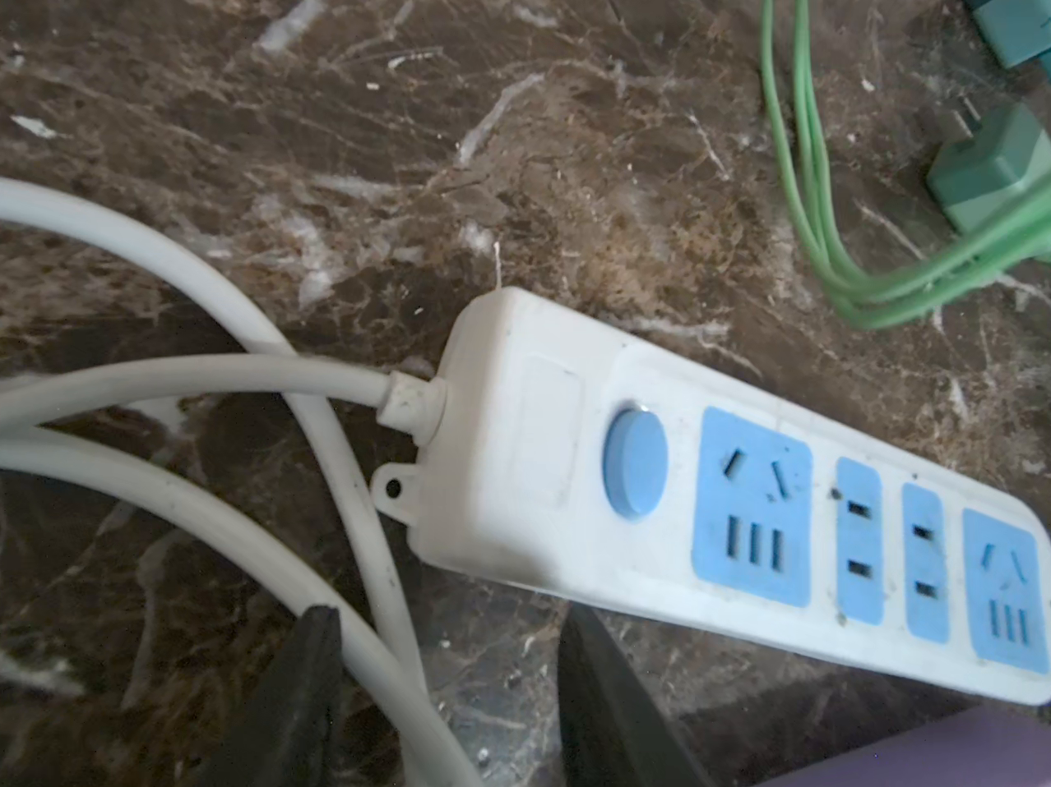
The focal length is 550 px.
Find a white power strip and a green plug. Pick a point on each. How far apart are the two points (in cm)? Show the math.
White power strip: pixel (616, 480), depth ≈ 10.6 cm
Green plug: pixel (989, 166), depth ≈ 20.5 cm
Offset in the image plane ≈ 18.9 cm
Depth offset = 20.5 - 10.6 = 9.9 cm
Straight-line distance = sqrt(offset in the image plane^2 + depth offset^2) = sqrt(18.9^2 + 9.9^2) = 21.3 cm
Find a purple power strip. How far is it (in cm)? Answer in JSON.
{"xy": [983, 765], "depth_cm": 14.3}
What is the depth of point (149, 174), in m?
0.12
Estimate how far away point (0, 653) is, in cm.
9.2
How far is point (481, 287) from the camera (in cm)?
14.0
